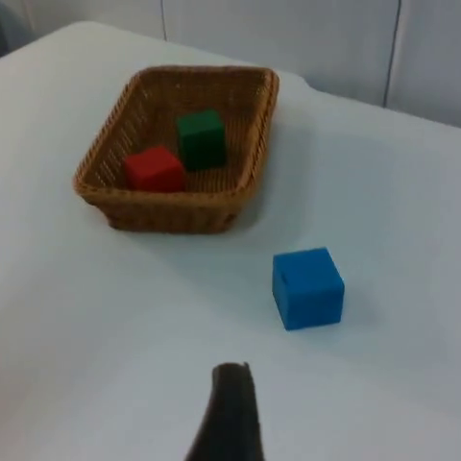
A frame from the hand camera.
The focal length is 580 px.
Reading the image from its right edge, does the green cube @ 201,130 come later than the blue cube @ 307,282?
yes

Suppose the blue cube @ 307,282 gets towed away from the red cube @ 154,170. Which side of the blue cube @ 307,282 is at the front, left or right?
right

